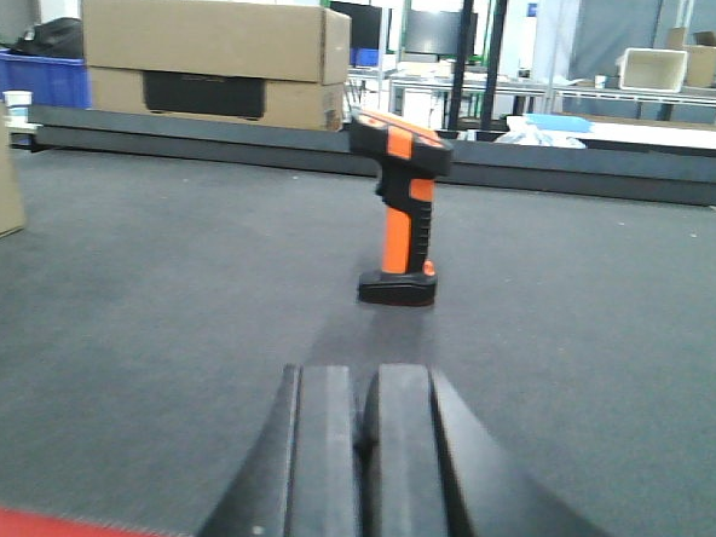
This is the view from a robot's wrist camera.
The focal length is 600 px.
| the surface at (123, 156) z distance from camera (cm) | 117.3 |
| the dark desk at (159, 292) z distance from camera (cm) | 58.7 |
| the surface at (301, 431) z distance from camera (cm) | 9.7 |
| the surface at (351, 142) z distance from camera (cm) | 52.1 |
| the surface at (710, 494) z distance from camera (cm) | 35.3 |
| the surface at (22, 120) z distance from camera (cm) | 122.8 |
